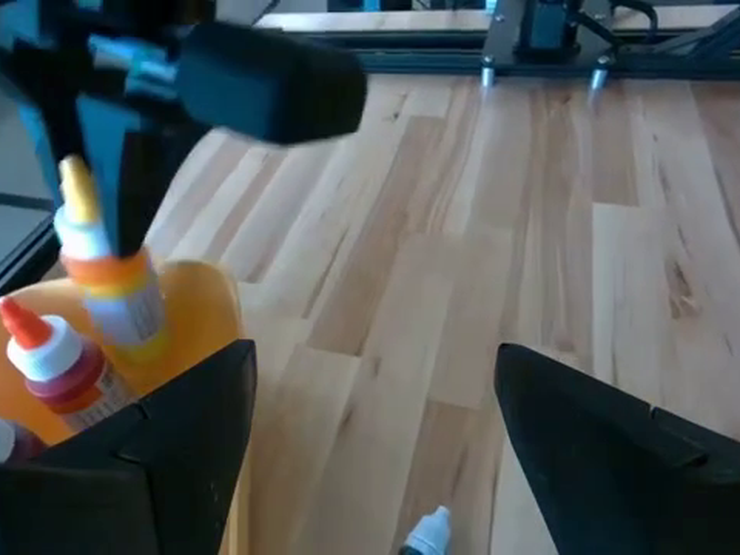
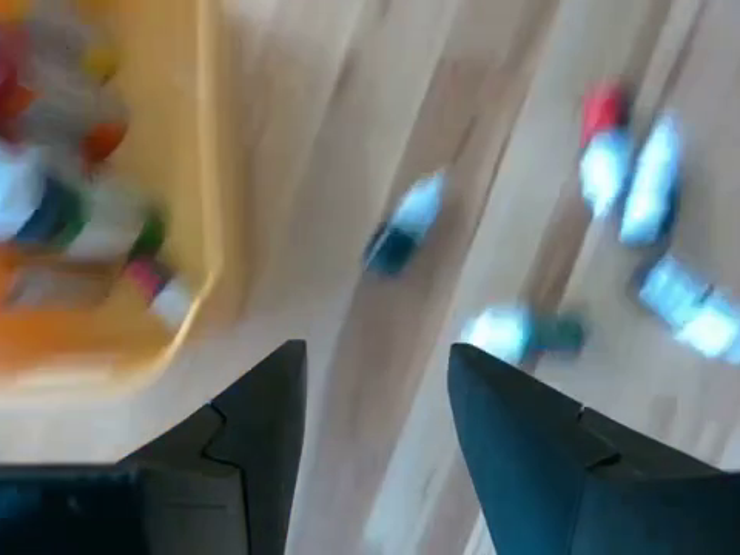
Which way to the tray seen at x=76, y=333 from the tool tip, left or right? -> It's left for the tray seen at x=76, y=333.
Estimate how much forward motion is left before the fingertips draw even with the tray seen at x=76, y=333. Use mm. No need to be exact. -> 124 millimetres or so.
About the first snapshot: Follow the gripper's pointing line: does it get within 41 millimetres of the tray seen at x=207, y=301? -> no
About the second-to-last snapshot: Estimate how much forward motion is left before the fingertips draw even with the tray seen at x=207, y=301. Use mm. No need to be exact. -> 153 millimetres or so.
